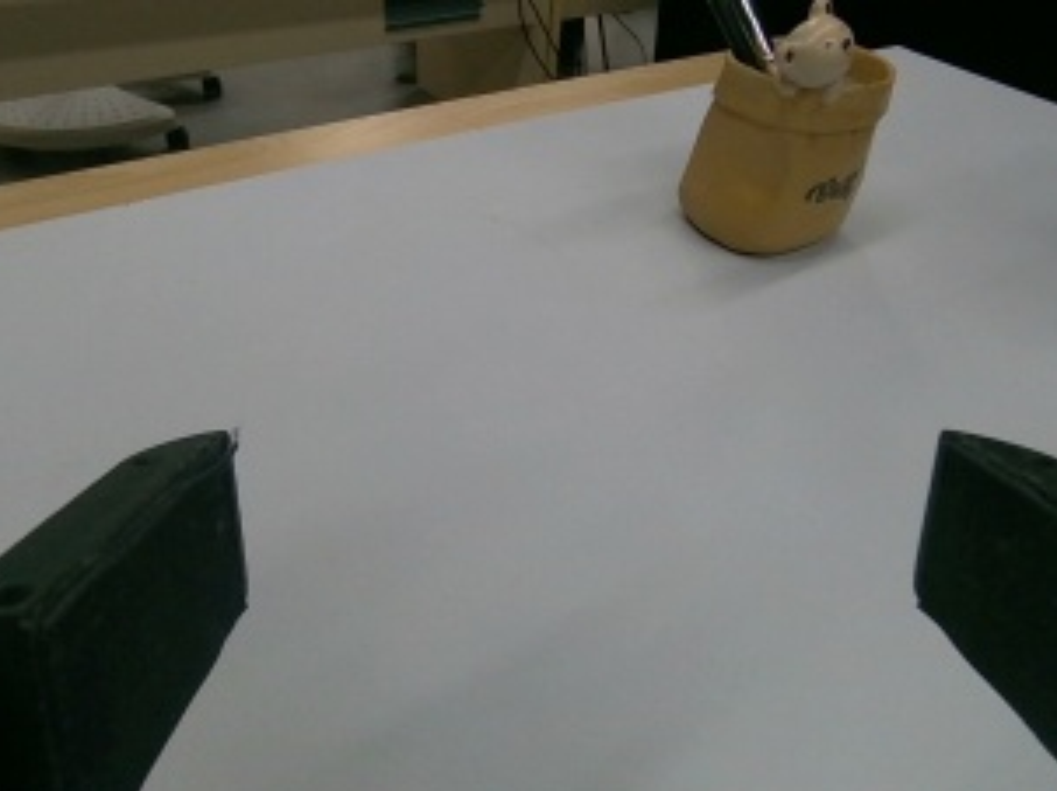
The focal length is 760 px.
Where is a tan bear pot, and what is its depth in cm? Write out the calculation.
Pixel: (775, 166)
Endpoints: (704, 115), (862, 172)
Size in pixels = √((862 − 704)² + (172 − 115)²) = 168 px
Actual size ≈ 7.6 cm
Distance = focal length × actual size ÷ size in pixels = 760 × 7.6 ÷ 168 = 34.4 cm
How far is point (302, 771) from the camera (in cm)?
17.5
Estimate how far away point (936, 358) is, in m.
0.305
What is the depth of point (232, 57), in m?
1.364
